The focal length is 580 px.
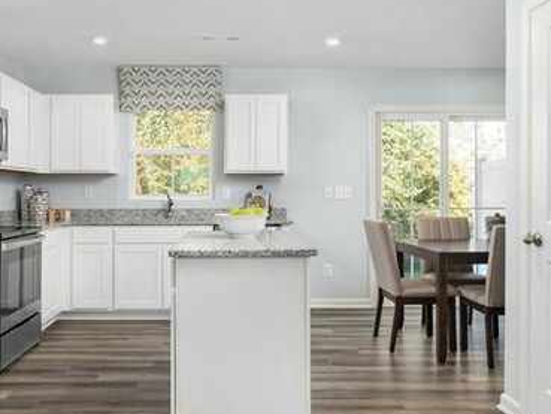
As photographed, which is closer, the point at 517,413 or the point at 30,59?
the point at 517,413

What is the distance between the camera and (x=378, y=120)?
20.1 feet

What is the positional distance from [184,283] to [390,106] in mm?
4043

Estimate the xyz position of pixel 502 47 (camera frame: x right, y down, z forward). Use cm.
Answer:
(198, -141, 526)

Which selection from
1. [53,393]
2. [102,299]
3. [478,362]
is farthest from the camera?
[102,299]

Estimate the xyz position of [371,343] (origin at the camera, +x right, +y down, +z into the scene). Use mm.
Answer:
(726, 1048, 4553)

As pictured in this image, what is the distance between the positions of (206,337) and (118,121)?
3.69 metres

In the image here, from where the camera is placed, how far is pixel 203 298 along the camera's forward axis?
262 cm

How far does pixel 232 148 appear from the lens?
5.64m

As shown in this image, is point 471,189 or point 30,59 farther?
point 471,189

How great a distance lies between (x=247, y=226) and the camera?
3040mm

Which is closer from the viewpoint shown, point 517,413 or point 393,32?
point 517,413

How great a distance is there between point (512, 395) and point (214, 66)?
400 cm

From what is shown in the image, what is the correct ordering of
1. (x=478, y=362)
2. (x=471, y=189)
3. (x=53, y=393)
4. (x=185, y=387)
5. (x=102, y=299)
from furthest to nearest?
(x=471, y=189) > (x=102, y=299) > (x=478, y=362) > (x=53, y=393) > (x=185, y=387)

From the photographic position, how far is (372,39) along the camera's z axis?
4.92 meters

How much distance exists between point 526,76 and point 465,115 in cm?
333

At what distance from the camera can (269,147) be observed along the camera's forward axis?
567cm

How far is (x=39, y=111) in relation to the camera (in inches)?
207

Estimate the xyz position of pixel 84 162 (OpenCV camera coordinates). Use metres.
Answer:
(-1.87, -0.44, 5.48)

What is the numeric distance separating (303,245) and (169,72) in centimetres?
356

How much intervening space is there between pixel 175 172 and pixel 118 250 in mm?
1075

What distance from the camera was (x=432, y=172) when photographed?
6.21 metres

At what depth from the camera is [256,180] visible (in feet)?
19.5
